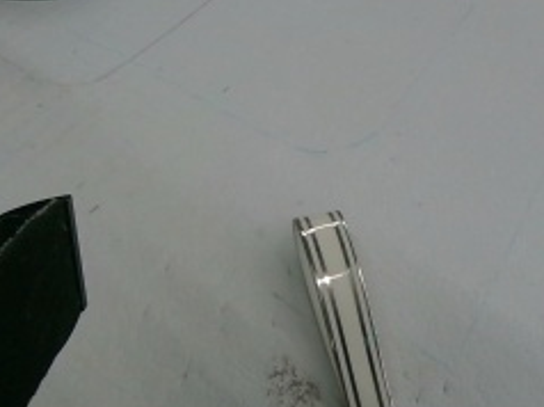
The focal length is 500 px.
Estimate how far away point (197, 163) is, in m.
0.220
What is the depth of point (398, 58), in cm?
26.0
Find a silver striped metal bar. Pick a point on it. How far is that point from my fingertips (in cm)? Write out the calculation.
Where the fingertips would meet: pixel (301, 222), depth: about 11.2 cm
Silver striped metal bar: pixel (341, 307), depth: about 17.5 cm
Ahead = object depth - fingertip depth = 17.5 - 11.2 = 6.3 cm
Right of the fingertips: about 1.9 cm
Down from the fingertips: about 3.3 cm
Distance = sqrt(ahead^2 + right^2 + down^2) = sqrt(6.3^2 + 1.9^2 + 3.3^2) = 7.4 cm
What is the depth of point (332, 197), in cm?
20.9
